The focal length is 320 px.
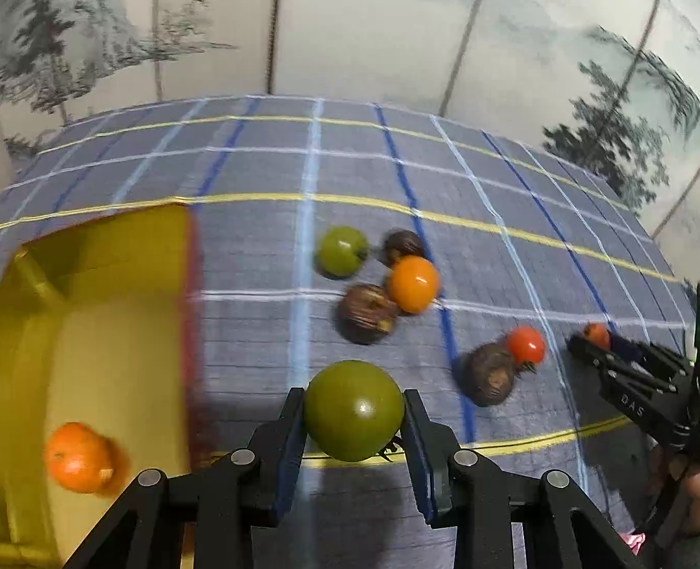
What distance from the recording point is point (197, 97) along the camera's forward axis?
46.5 centimetres

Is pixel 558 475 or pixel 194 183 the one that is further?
pixel 194 183

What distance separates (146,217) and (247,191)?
0.117 meters

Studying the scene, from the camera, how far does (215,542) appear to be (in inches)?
1.62

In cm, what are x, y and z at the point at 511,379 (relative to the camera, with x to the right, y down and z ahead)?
(10.4, 5.9, 17.6)

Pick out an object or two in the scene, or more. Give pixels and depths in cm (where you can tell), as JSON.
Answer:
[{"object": "small red tomato", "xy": [525, 344], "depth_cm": 19.0}, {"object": "orange fruit", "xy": [77, 457]}, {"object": "orange tomato", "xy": [413, 283], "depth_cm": 20.4}, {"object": "green tomato", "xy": [353, 410], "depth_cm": 9.4}, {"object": "cloth", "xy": [530, 213], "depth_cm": 35.5}, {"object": "tin", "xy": [6, 337]}]

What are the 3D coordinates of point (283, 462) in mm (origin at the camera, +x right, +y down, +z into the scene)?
(-18, 46, 71)

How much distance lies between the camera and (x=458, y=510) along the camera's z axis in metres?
0.057

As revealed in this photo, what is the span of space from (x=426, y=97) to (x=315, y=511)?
0.951 m

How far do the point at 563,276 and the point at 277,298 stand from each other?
0.954 feet

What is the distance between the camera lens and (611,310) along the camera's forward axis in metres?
0.270

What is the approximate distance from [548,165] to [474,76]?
0.397m

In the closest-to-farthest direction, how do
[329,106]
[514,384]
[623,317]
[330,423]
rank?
[330,423], [514,384], [623,317], [329,106]

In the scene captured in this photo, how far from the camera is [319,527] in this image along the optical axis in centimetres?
12.5

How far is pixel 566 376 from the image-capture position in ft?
0.675

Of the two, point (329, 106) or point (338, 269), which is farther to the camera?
point (329, 106)

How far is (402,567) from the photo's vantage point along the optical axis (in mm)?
113

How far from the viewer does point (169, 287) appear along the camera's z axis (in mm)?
202
